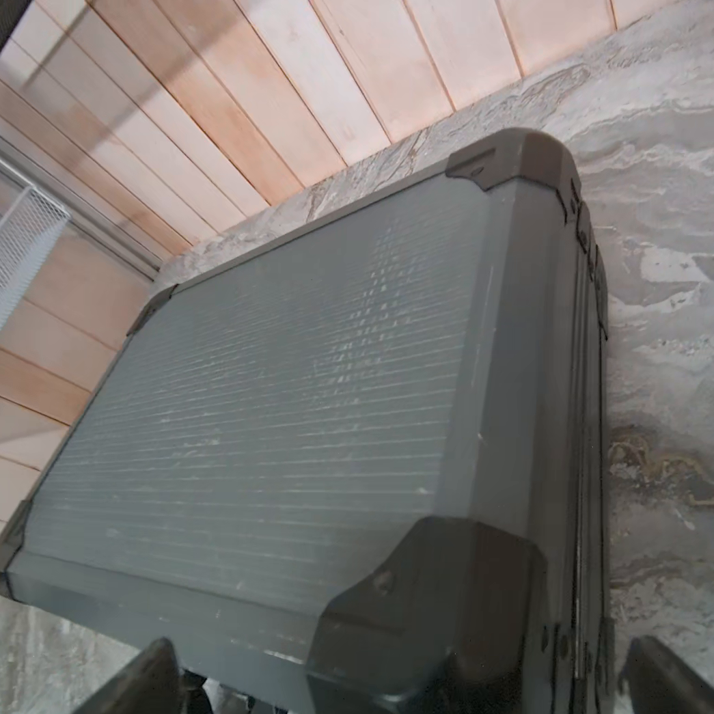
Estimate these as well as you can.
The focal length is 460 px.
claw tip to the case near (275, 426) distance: 11.1 cm
